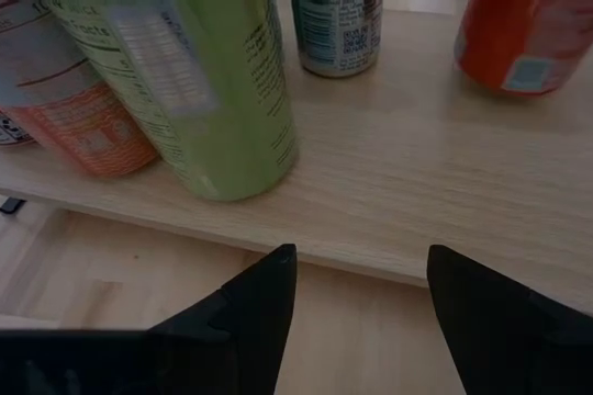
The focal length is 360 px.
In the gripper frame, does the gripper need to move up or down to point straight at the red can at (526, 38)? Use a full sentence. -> In the gripper's frame, pointing straight at the red can at (526, 38) requires the gripper to move up.
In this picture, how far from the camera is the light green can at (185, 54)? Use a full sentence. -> The estimated depth of the light green can at (185, 54) from the camera is 110 millimetres.
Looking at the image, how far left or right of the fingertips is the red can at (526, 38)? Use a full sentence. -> I need to move sideways to line up with the red can at (526, 38), and the move is 86 millimetres right.
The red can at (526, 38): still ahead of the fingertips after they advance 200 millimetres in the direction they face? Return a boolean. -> False
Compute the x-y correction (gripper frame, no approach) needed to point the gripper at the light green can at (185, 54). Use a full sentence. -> The alignment correction needed for the light green can at (185, 54) in the gripper frame is 56 millimetres left and 61 millimetres up.
